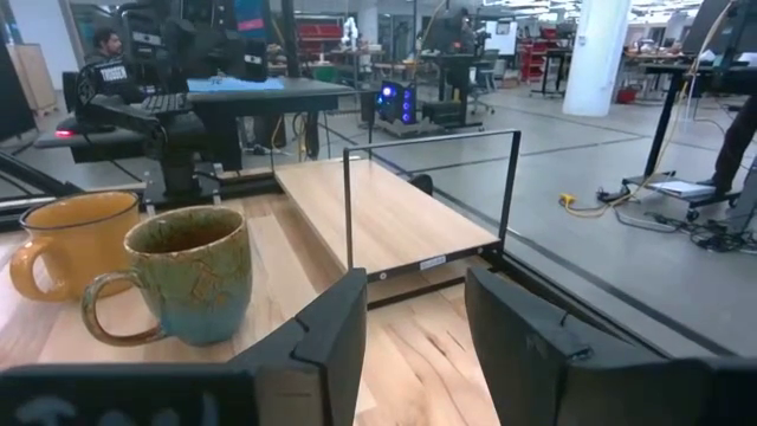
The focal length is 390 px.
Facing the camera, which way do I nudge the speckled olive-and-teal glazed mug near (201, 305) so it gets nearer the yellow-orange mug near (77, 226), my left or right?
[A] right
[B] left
[A]
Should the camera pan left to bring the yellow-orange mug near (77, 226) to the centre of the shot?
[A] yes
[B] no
[A]
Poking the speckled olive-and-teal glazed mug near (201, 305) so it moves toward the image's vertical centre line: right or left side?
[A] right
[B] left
[B]
